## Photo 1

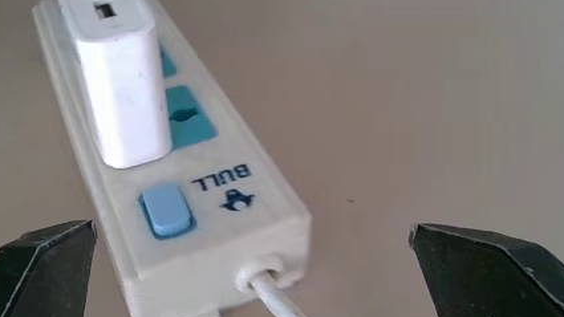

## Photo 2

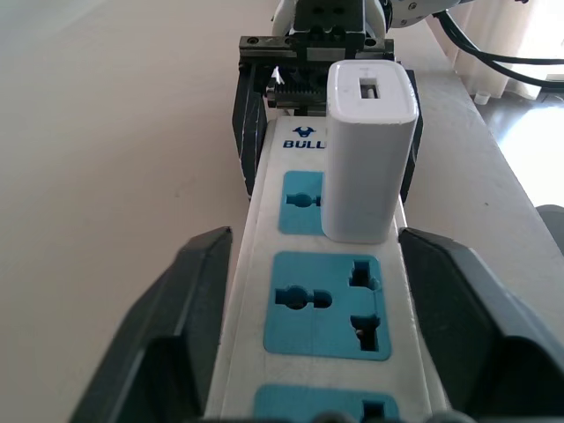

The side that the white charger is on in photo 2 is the right.
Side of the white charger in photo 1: left.
